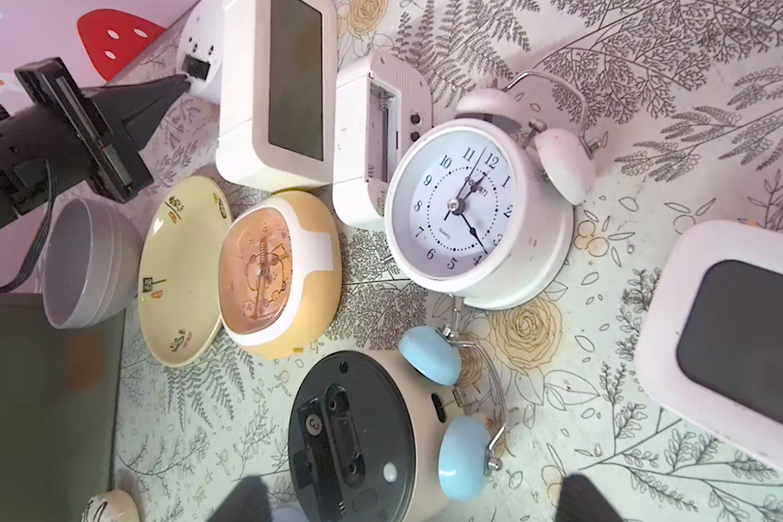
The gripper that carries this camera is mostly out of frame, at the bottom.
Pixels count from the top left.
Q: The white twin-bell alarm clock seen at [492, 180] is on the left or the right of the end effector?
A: right
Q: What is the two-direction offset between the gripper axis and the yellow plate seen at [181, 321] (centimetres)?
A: left: 20.8; down: 17.9
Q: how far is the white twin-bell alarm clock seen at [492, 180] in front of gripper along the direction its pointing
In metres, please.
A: 0.148
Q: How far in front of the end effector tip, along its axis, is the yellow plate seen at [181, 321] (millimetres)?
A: 295
